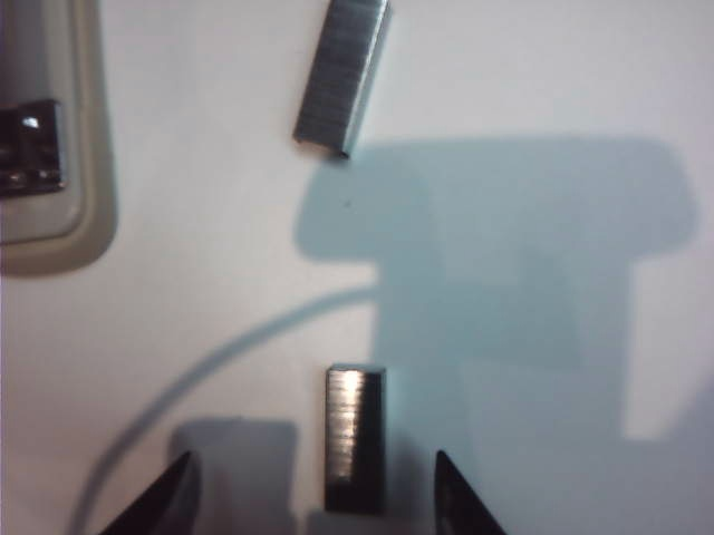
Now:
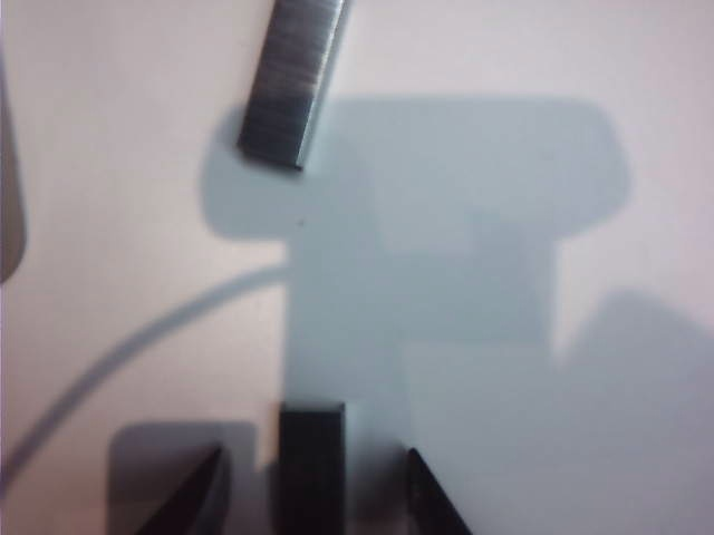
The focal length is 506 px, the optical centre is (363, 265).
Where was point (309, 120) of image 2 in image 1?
[355, 113]
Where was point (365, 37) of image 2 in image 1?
[404, 40]
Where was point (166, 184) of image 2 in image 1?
[233, 173]
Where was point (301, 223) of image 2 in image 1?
[348, 204]
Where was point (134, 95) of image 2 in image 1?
[208, 99]
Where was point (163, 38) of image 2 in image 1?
[233, 50]
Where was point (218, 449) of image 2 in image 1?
on the gripper
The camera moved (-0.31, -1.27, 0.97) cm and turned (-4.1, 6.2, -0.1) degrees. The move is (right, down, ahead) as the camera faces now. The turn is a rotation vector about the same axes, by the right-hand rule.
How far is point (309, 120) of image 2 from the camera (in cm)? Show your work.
Match in image 1: (355, 113)
Lens distortion: small
Corrected for the turn = (355, 113) rotated by (4.1, -6.2, 0.1) degrees = (299, 71)
Shift in y = 71 − 120 = -49 px
Pixels from centre = 71 − 265 = -194 px
Depth = (focal length × move down − pixels from centre × move ahead) ÷ shift = (506 × (-1.27) − (-194) × 0.97) ÷ (-49) = (-642.62 − (-188.18)) ÷ (-49) = -454.44 ÷ (-49) = 9.3 cm
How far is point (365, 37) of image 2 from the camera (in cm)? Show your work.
Match in image 1: (404, 40)
Lens distortion: small
Corrected for the turn = (404, 40) rotated by (4.1, -6.2, 0.1) degrees = (350, -4)
Shift in y = -4 − 37 = -41 px
Pixels from centre = -4 − 265 = -269 px
Depth = (focal length × move down − pixels from centre × move ahead) ÷ shift = (506 × (-1.27) − (-269) × 0.97) ÷ (-41) = (-642.62 − (-260.93)) ÷ (-41) = -381.69 ÷ (-41) = 9.3 cm
